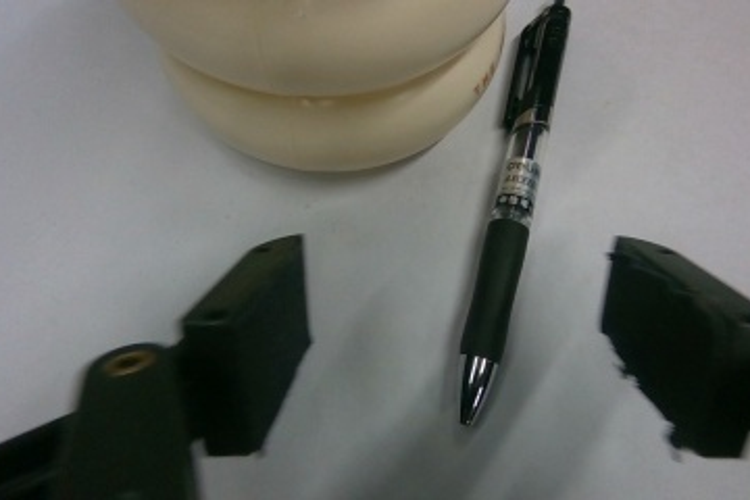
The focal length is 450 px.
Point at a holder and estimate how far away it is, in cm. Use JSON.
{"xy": [330, 71], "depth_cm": 9.3}
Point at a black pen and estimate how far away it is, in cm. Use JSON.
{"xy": [509, 209], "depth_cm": 12.7}
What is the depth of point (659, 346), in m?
0.08
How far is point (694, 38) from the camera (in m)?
0.17
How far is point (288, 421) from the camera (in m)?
0.11
